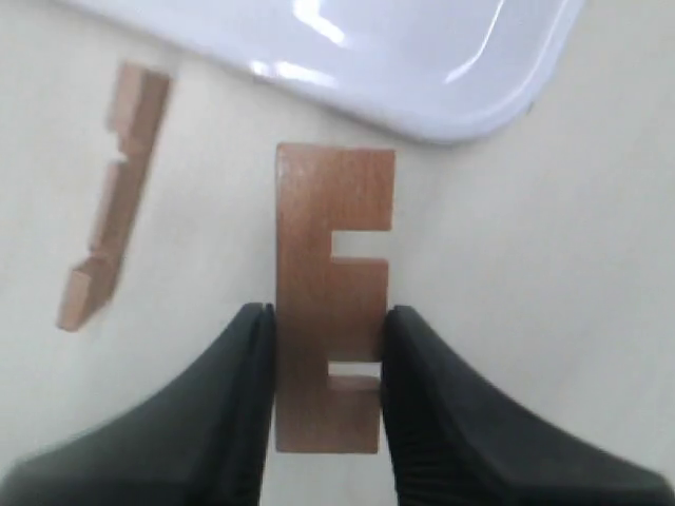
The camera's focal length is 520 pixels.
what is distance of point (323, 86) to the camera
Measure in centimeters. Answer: 14.7cm
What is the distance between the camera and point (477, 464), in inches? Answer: 2.3in
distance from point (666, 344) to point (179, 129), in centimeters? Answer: 17.6cm
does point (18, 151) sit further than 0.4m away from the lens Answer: nope
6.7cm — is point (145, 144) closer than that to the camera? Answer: nope
